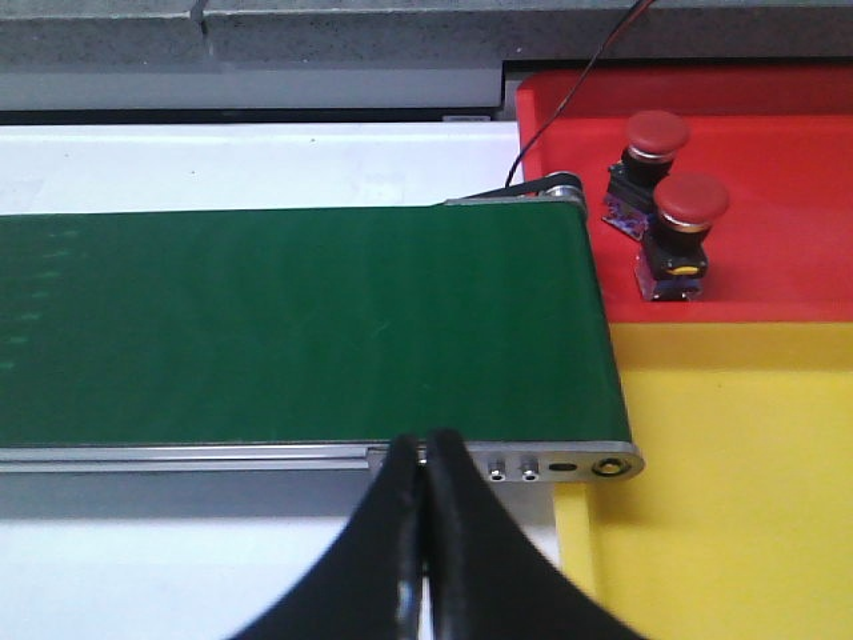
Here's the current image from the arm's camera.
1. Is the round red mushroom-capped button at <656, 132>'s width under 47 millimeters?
yep
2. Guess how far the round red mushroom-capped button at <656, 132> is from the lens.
Somewhere near 392 millimeters.
